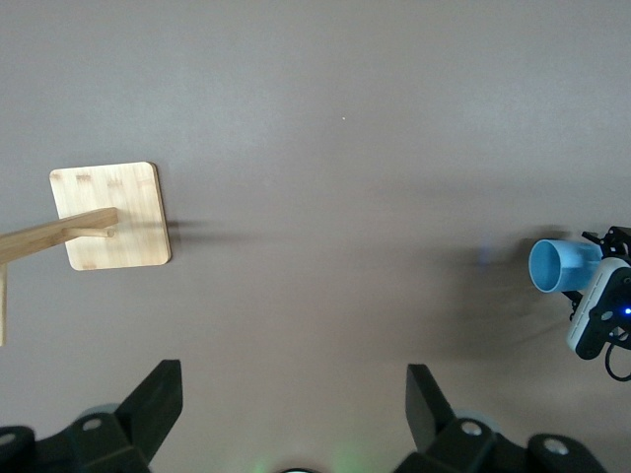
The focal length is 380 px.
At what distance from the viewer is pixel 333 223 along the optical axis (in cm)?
59.7

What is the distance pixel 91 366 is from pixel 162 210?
0.314 metres

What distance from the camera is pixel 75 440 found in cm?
10.0

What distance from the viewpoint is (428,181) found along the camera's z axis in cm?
58.1

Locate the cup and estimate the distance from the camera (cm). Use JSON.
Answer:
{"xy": [557, 264], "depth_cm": 52.8}

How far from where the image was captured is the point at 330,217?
59.5cm

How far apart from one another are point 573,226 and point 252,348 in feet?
1.814

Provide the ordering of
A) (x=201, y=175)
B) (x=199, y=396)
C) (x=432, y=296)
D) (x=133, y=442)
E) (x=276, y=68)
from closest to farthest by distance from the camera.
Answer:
(x=133, y=442) < (x=276, y=68) < (x=201, y=175) < (x=432, y=296) < (x=199, y=396)

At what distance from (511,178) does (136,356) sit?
67.8 cm

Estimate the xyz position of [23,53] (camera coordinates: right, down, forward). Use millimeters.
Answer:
(-423, -268, 544)

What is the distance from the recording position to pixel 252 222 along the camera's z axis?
0.598 m

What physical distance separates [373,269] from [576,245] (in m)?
0.283

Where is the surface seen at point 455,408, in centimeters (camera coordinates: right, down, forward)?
(24.2, 29.6, 67.0)

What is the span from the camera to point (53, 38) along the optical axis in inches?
21.23

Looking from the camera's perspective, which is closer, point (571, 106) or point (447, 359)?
point (571, 106)

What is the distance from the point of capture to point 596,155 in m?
0.569

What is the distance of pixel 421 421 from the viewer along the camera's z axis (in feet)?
0.416

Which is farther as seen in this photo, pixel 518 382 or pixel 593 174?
pixel 518 382
